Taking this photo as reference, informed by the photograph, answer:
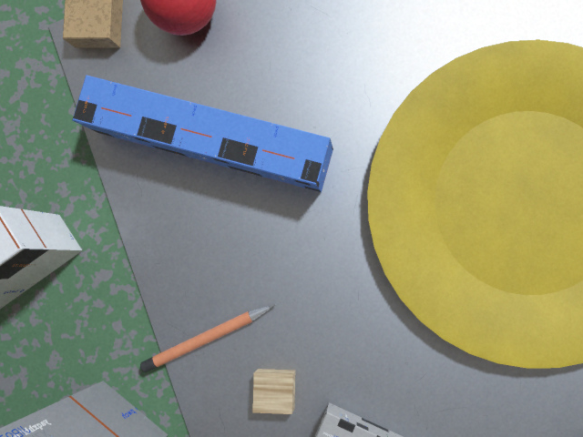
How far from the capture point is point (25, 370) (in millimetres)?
478

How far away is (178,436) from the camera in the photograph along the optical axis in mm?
457

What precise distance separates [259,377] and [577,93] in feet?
1.11

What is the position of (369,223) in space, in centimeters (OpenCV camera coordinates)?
(6.2, 0.4, 43.0)

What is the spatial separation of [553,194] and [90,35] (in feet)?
1.31

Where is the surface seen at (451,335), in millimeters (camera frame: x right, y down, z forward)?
(123, 90, 415)

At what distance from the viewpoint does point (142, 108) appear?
432mm

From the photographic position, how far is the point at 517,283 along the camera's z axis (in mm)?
423

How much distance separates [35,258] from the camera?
429mm

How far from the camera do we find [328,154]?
1.407 ft

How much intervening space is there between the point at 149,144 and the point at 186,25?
9.9 cm

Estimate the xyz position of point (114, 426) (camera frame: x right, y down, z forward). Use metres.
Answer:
(-0.131, 0.155, 0.418)

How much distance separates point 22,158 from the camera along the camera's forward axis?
49.4 cm

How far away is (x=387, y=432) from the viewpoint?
0.42m

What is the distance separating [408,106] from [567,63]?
130 millimetres

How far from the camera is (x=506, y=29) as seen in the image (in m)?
0.44
